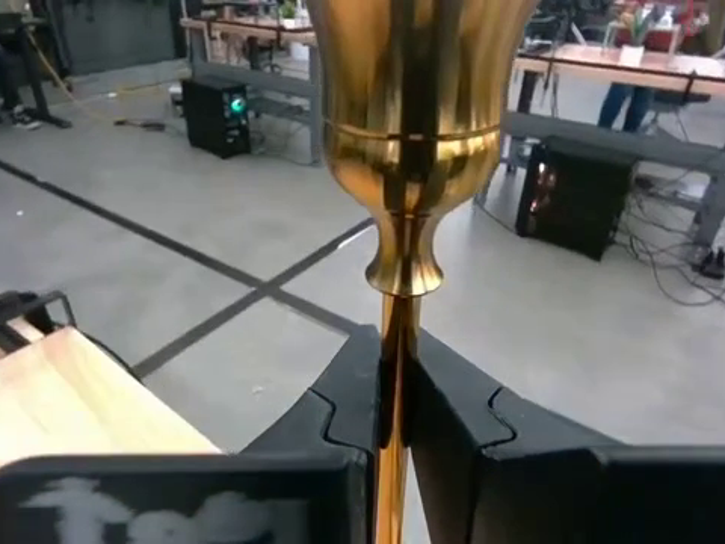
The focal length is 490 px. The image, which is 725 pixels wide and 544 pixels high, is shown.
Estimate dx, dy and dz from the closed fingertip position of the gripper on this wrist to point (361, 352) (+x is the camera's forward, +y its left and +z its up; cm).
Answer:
(-1.9, 0.8, 0.3)

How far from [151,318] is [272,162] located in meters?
1.746

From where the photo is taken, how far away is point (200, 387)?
166.6cm

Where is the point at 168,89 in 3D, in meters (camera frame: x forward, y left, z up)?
(4.738, 1.901, 1.781)

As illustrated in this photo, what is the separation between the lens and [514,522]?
53 millimetres

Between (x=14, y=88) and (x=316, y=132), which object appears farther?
(x=14, y=88)

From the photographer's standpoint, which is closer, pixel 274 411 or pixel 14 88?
pixel 274 411

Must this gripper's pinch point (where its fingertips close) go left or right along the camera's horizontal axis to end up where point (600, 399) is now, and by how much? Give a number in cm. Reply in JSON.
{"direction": "right", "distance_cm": 80.1}

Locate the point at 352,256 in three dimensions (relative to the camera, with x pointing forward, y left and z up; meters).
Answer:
(2.419, 0.050, 0.078)

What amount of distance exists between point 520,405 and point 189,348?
1895mm

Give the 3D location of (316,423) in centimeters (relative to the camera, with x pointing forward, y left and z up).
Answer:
(6.5, 0.6, -2.0)

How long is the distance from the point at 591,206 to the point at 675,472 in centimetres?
260.7

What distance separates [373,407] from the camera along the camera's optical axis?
7.0 centimetres

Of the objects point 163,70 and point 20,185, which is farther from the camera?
point 163,70

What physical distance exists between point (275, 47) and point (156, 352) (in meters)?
2.266

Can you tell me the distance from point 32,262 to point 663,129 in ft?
11.204

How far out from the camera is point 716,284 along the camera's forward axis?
2.297 metres

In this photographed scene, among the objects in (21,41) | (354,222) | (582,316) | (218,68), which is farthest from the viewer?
(21,41)

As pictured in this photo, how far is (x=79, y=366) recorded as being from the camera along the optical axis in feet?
1.155

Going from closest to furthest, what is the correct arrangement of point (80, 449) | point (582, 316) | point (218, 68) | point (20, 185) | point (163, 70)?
point (80, 449), point (582, 316), point (20, 185), point (218, 68), point (163, 70)

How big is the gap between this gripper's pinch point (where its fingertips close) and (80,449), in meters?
0.273

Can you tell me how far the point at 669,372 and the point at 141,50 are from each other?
16.967 feet

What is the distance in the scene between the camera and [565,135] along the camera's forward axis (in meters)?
2.541

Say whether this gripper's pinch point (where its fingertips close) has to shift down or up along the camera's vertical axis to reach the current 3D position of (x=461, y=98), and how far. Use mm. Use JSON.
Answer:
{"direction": "up", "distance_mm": 42}

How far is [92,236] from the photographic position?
249.6 cm

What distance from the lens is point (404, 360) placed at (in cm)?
9.3

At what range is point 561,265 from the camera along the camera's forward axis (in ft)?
7.934
